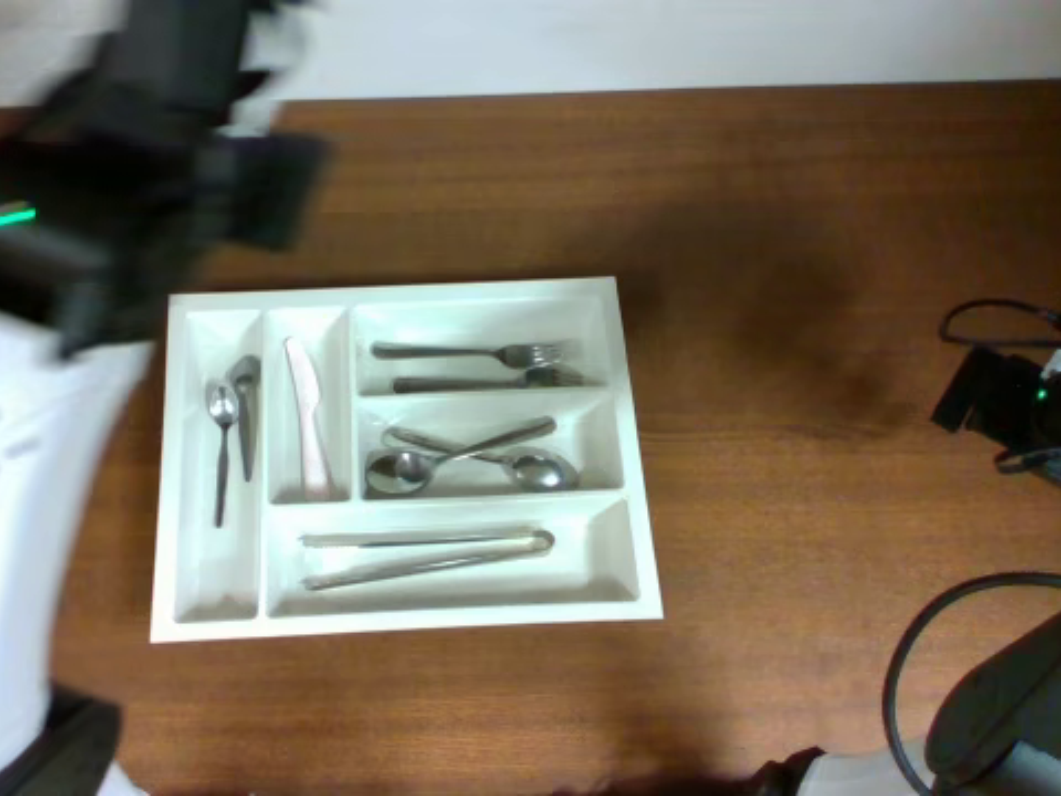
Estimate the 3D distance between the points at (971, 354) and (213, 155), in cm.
60.5
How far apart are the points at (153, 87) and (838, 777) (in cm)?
58.4
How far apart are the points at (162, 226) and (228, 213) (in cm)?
17.4
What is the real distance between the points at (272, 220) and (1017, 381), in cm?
55.7
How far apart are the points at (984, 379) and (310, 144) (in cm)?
54.5
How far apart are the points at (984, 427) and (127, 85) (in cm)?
64.7
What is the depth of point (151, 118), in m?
0.398
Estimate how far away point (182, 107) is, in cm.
40.7
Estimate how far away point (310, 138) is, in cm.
55.5
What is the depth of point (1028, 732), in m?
0.448
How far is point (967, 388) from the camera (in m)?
0.763
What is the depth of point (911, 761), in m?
0.563
